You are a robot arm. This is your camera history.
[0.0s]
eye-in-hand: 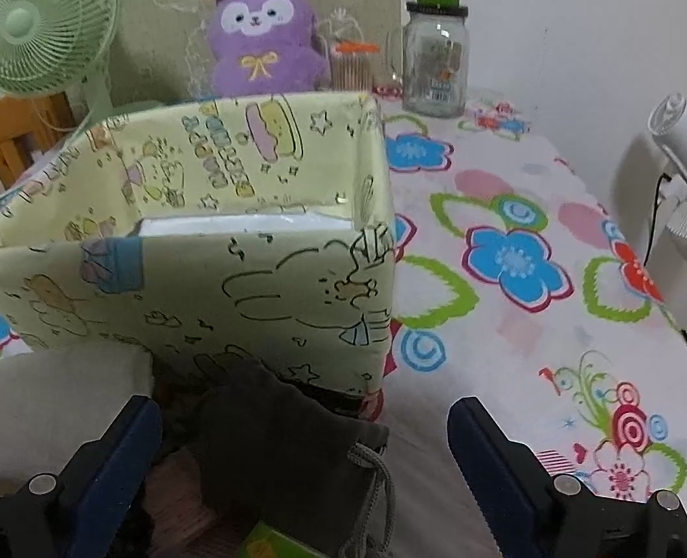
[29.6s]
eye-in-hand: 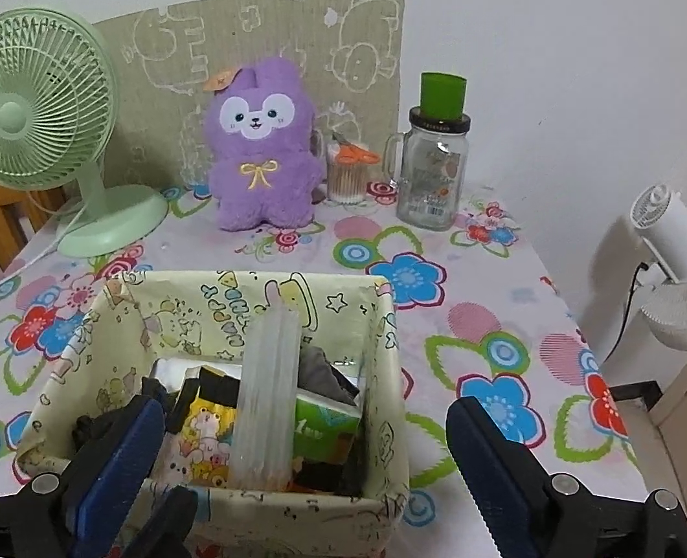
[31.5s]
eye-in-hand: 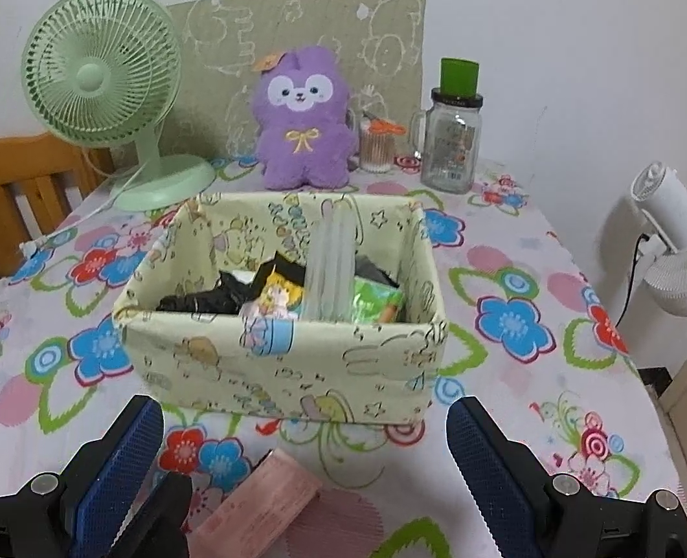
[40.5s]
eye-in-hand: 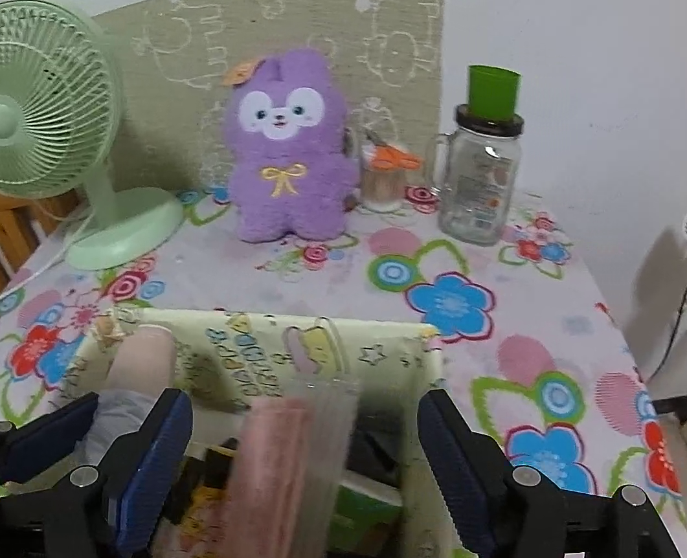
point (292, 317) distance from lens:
0.21 meters.
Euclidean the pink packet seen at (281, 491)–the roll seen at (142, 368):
0.07 meters.
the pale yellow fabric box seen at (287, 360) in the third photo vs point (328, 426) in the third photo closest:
The pale yellow fabric box seen at (287, 360) in the third photo.
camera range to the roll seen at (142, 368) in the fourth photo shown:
0.14 meters.
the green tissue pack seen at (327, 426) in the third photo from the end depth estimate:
0.20 meters.
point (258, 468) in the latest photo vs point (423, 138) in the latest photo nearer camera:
Point (258, 468) in the latest photo.
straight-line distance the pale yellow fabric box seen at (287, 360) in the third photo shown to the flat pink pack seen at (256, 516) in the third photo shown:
0.10 meters.
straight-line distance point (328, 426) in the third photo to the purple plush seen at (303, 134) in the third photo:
0.38 meters.
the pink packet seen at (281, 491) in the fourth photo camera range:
0.14 meters.
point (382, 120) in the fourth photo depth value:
0.47 meters.
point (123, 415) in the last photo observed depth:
0.12 meters.
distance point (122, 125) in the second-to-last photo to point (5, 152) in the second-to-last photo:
0.44 meters.
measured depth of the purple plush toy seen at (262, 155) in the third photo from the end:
0.43 meters.
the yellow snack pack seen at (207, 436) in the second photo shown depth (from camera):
0.19 meters.
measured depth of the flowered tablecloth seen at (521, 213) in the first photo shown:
0.30 meters.
